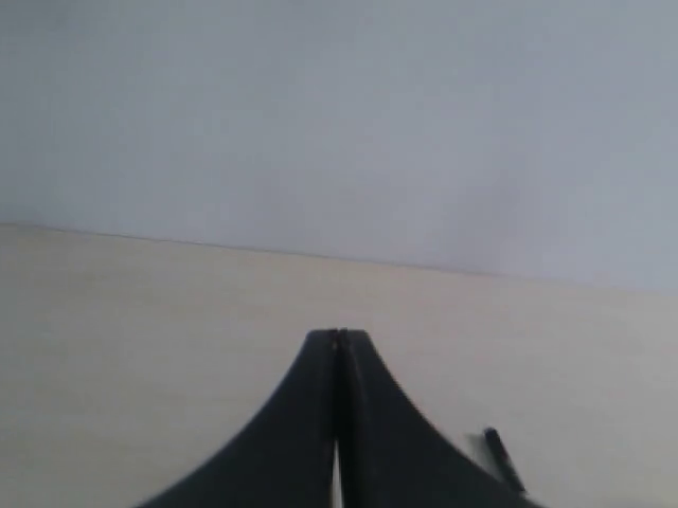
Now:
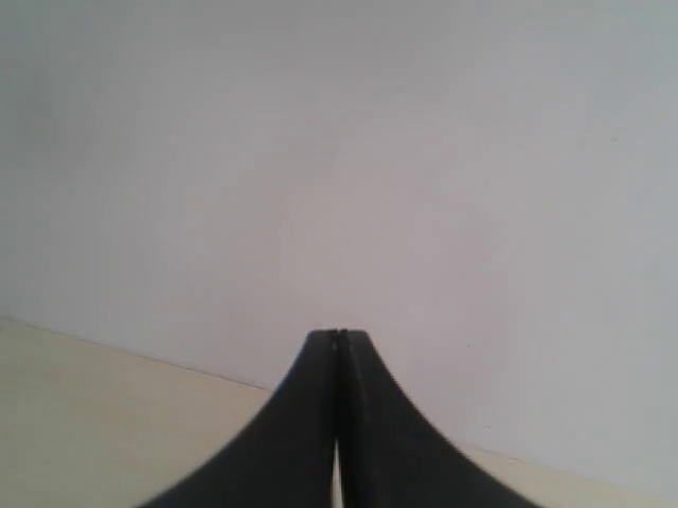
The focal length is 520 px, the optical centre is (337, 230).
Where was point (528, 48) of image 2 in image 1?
out of view
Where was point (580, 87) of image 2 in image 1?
out of view
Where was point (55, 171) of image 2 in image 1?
[65, 85]
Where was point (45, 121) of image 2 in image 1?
[38, 34]
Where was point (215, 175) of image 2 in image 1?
[224, 62]
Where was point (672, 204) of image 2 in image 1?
out of view
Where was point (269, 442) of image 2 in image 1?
on the gripper
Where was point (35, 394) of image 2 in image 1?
[112, 297]
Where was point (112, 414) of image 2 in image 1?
[183, 304]
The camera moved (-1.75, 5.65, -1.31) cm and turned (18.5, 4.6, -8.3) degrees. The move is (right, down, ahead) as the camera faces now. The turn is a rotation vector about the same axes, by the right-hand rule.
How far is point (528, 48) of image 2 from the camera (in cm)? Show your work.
In image 1: out of view, so can't triangulate
Depth ≈ 64.1 cm
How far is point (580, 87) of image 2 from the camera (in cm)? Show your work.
In image 1: out of view, so can't triangulate
Depth ≈ 65.6 cm
